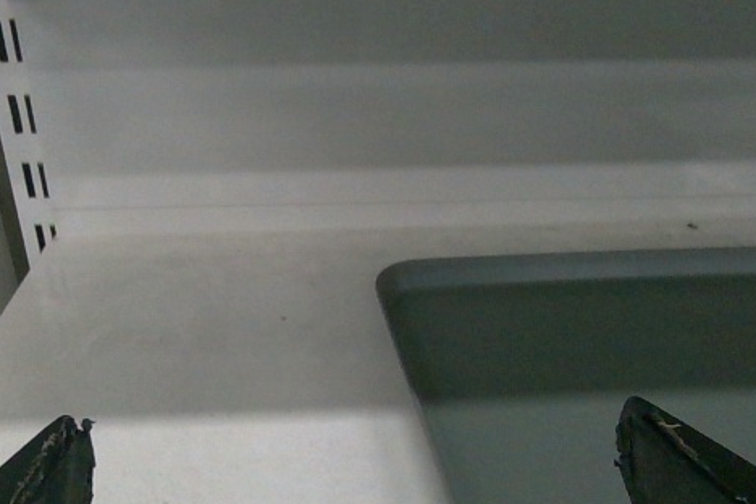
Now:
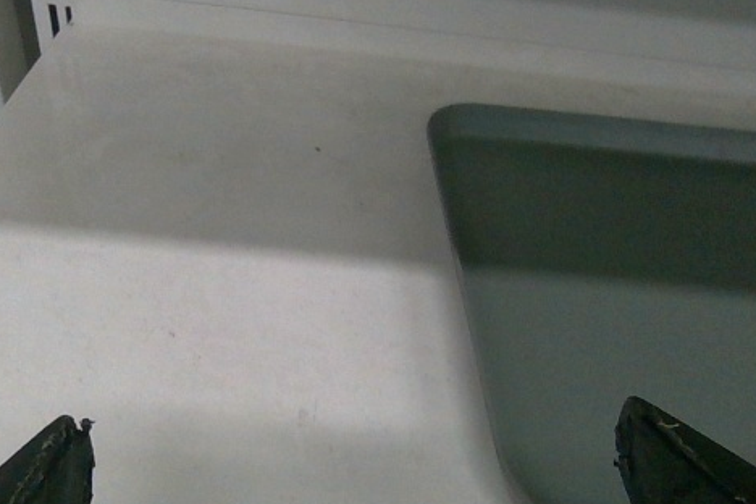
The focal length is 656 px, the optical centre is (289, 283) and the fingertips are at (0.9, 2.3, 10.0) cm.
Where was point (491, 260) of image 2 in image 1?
[448, 394]
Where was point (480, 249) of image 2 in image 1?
[437, 386]
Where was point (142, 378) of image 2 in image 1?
out of view
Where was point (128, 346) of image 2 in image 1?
out of view
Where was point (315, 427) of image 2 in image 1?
out of view
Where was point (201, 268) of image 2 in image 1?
[187, 440]
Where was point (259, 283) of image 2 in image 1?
[241, 445]
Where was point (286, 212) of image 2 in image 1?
[260, 377]
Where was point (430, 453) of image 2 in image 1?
out of view
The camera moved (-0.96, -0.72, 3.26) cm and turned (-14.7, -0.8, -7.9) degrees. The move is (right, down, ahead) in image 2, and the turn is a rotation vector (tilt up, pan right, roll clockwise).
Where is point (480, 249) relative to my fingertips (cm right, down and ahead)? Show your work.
Same point in image 1: (437, 386)
Lens distortion: small
Corrected for the turn = (437, 386) rotated by (14.7, 0.8, 7.9) degrees = (441, 237)
Parallax in x = 441 - 480 = -39 px
Pixels from centre = 441 - 289 = 152 px
Depth = (focal length · move right - pixels from centre · move ahead) / parallax = (656 · (-0.96) - 152 · 3.26) / (-39) = (-629.76 - 495.52) / (-39) = -1125.28 / (-39) = 28.9 cm
Right of the camera = (x - centre x) · depth / focal length = (480 - 289) · 28.9 / 656 = 8.4 cm
Down from the camera = (y - centre y) · depth / focal length = (249 - 283) · 28.9 / 656 = -1.5 cm
Offset = (right, down, depth) - fingertips = (8.4, -1.5, 28.9) - (0.9, 2.3, 10.0) = (7.5, -3.8, 18.9) cm
Is that point where the fingertips would close? no
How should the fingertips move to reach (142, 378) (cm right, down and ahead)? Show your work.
Same point in image 1: out of view, so can't triangulate
Estimated depth ≈ 23.6 cm
Right of the camera = (x - centre x) · depth / focal length = (142 - 289) · 23.6 / 656 = -5.3 cm
Down from the camera = (y - centre y) · depth / focal length = (378 - 283) · 23.6 / 656 = 3.4 cm
Offset = (right, down, depth) - fingertips = (-5.3, 3.4, 23.6) - (0.9, 2.3, 10.0) = (-6.2, 1.1, 13.6) cm
Is that point where the fingertips would close? no
